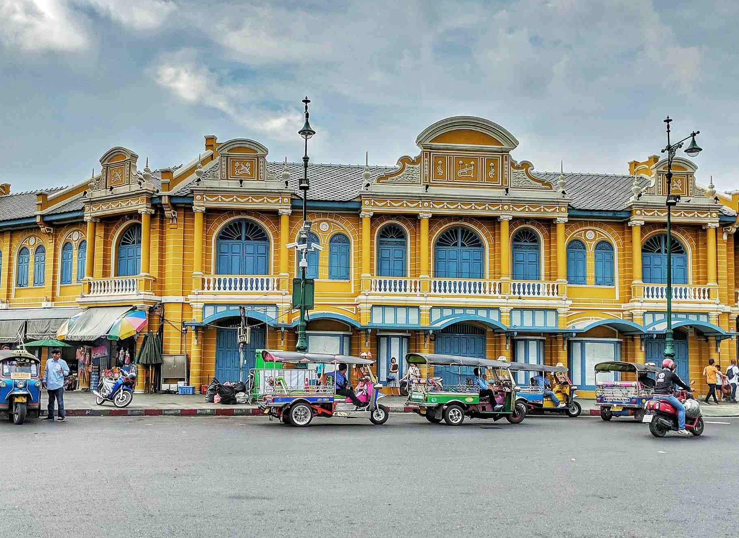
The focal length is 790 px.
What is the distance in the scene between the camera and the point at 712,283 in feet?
100

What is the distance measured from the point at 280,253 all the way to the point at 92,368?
8274 millimetres

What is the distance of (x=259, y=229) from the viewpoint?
29352 millimetres

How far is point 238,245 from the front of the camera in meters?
29.3

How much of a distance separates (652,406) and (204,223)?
18.2 meters

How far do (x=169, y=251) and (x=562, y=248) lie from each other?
14.6 m

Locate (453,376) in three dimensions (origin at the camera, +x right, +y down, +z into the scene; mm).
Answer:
(2214, 2838, 20765)

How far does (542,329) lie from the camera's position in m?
28.9

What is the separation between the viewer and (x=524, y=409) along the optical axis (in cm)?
1967

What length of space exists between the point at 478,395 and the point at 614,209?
48.5 ft

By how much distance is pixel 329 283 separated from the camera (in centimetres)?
2942

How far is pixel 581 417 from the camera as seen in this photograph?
22.1m

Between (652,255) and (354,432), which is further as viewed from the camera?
(652,255)

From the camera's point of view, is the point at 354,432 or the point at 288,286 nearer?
the point at 354,432

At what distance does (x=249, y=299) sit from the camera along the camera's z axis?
28285 mm

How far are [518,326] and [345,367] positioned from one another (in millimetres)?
10183

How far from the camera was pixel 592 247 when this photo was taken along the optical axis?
30.8 metres

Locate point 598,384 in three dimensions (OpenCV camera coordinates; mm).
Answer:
(6181, 3111, 21266)

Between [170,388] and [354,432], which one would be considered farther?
[170,388]

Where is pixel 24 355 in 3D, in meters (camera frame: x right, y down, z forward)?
(-7.78, 1.95, 17.69)

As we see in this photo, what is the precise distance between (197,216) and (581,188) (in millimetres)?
16258
